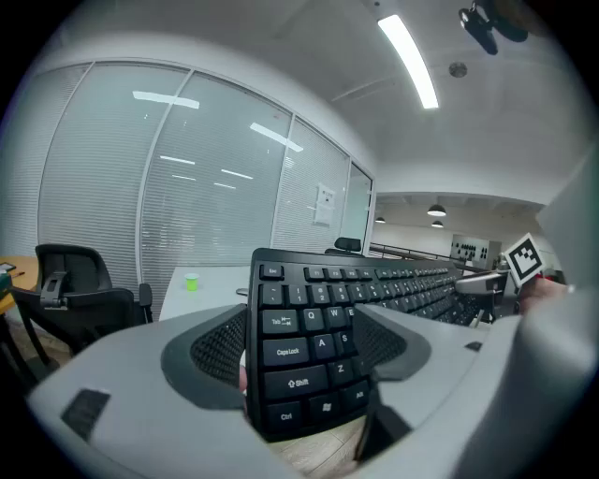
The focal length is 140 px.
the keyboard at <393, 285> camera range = 0.10 meters.
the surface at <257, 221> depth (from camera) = 1.20 meters.
